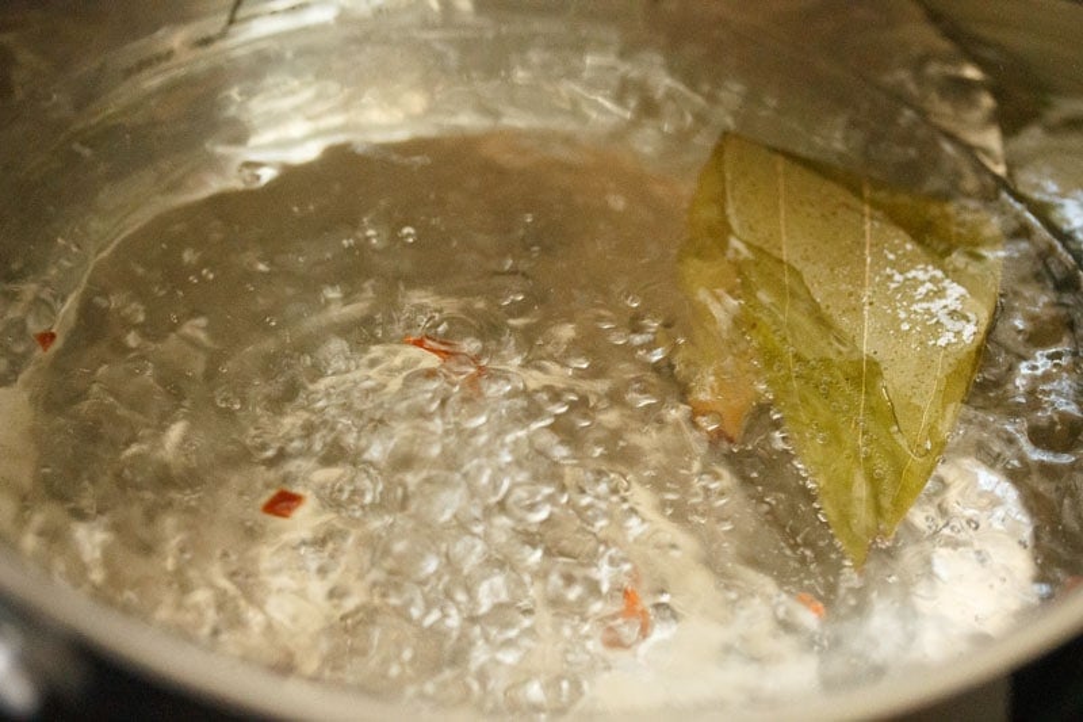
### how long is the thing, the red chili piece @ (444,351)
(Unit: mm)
12

